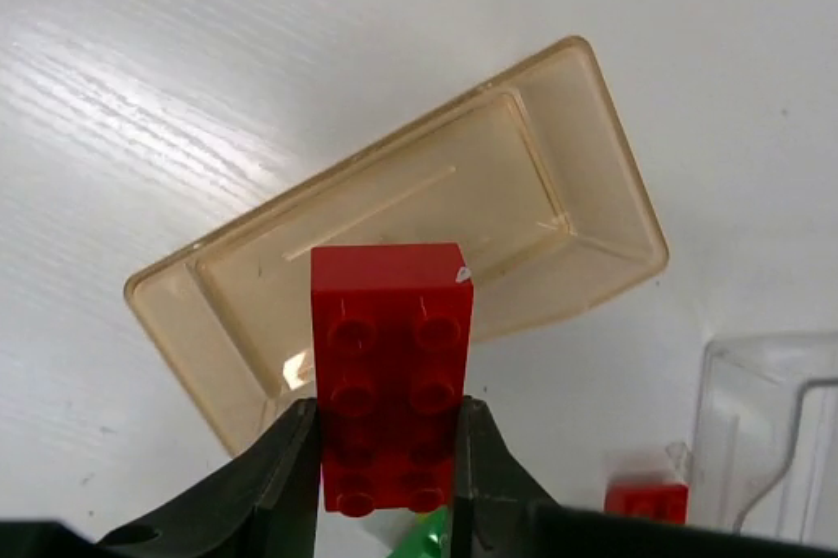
Does the red lego near (391, 305) have a width larger than 0.02 m? (Y/N)

Y

hey which is further back, the orange-tinted container or the red lego near (391, 305)

the orange-tinted container

I want to know how far the orange-tinted container near (516, 171) is from the red lego near (391, 305). I need it in m. A rough figure will do.

0.16 m

